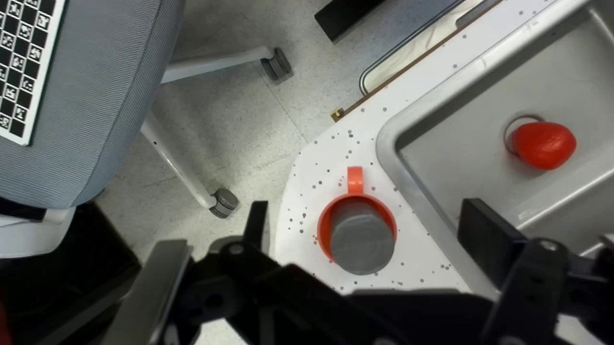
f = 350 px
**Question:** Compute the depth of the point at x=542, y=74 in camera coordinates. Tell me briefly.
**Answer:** It's about 12.8 inches away.

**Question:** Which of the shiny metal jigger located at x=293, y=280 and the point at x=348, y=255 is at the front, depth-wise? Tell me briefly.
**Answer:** I'd need a view that shows the shiny metal jigger, and this one doesn't.

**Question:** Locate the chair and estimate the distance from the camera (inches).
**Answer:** x=96, y=86, 16.9 inches

